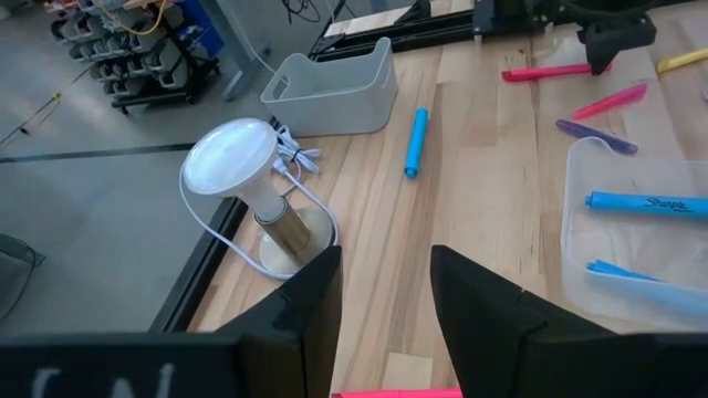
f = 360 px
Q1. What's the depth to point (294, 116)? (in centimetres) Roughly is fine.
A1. I'd estimate 56 centimetres.

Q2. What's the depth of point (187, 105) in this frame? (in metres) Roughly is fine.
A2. Depth: 2.92 metres.

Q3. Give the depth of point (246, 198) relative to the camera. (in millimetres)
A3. 347 millimetres or so.

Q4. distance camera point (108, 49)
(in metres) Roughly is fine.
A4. 2.63 metres.

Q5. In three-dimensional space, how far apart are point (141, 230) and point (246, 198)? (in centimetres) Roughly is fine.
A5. It's about 210 centimetres.

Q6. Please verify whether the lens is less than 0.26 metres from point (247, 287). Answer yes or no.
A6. No.

